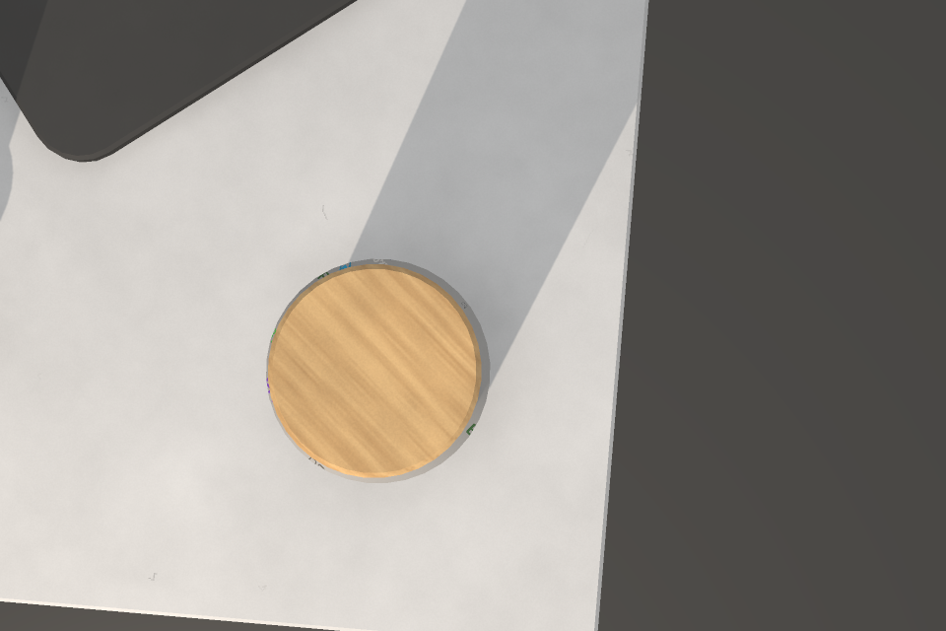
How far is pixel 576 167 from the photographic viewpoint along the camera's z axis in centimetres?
66.0

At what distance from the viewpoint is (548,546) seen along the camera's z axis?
0.65 meters

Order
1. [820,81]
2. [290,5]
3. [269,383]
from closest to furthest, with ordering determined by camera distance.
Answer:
[269,383] < [290,5] < [820,81]

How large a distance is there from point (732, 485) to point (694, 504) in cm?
4.4

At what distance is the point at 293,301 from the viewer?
52.3 cm

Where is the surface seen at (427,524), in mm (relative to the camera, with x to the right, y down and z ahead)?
(-23, 103, 652)

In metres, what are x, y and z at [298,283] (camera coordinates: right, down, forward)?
(-0.087, -0.016, 0.657)

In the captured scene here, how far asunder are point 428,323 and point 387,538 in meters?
0.18

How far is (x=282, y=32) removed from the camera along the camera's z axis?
0.65 meters

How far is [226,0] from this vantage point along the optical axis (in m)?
0.65

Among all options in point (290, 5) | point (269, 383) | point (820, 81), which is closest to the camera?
point (269, 383)

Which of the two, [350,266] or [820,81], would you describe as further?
[820,81]

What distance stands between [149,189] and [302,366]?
201 mm

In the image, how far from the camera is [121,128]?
2.135 ft

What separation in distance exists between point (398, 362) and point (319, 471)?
169 millimetres

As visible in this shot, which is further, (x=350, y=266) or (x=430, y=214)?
(x=430, y=214)

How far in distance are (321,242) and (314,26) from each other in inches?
4.23

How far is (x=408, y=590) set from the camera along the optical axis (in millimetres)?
651

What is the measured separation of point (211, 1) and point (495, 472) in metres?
0.27

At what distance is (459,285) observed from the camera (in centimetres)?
65.7

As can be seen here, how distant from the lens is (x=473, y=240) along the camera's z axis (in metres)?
0.66

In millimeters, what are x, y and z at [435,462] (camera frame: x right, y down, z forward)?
(-15, 58, 520)
